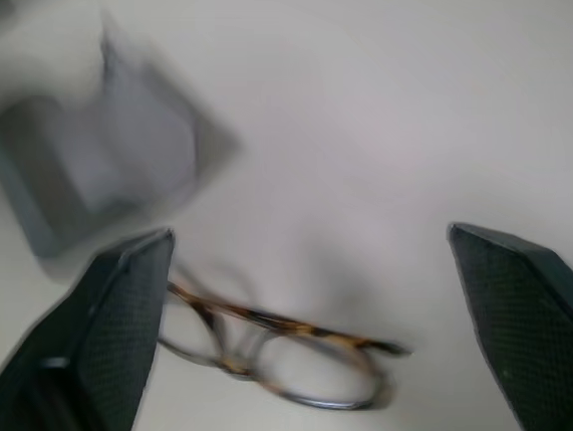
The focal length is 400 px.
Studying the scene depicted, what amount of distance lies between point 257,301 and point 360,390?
0.065 m

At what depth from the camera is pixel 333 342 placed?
18.0 cm

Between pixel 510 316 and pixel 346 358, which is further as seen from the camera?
pixel 346 358

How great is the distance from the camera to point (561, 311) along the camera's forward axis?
0.206ft

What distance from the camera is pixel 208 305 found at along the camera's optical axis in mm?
203

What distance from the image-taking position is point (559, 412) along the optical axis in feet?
0.209

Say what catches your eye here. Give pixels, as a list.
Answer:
- glasses [274, 353]

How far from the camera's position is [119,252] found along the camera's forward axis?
0.240 feet

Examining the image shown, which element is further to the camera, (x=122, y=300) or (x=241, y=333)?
(x=241, y=333)

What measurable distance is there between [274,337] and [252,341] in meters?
0.011

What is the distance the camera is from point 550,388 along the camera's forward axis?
0.066m

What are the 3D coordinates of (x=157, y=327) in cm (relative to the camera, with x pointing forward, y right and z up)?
(8.7, -2.9, -2.5)

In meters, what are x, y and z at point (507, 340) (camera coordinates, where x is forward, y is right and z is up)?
(0.078, 0.043, -0.024)

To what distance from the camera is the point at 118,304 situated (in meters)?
0.067

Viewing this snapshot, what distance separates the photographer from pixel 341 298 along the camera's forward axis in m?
0.190

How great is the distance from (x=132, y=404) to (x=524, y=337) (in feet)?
0.237
